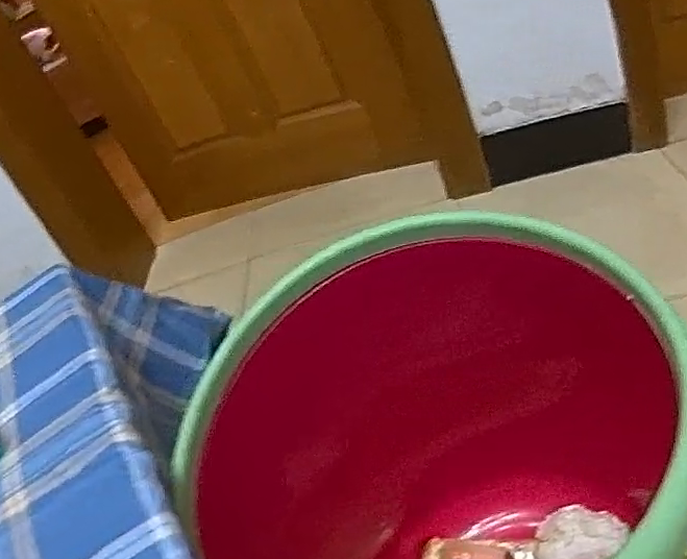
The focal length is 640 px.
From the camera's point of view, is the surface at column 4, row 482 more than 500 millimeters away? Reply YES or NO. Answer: NO
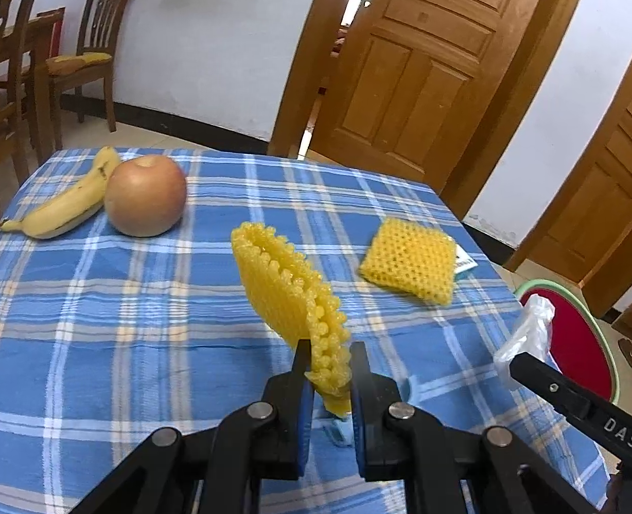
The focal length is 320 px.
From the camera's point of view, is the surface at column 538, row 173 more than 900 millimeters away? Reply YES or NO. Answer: YES
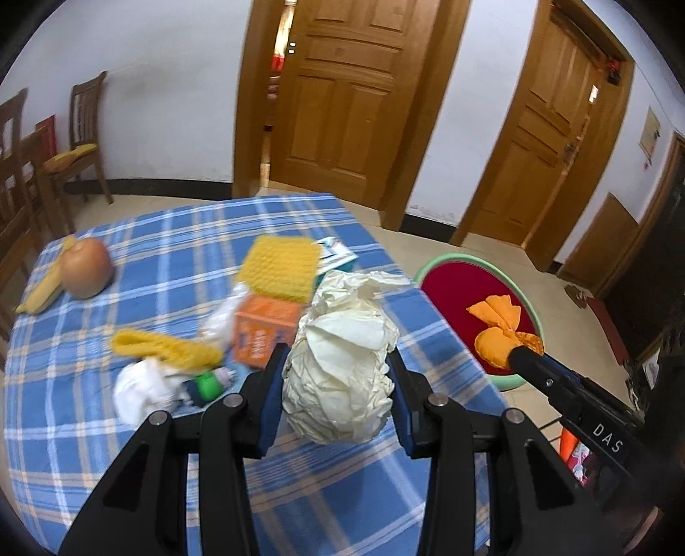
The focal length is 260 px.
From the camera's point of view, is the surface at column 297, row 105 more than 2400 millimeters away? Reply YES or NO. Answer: NO
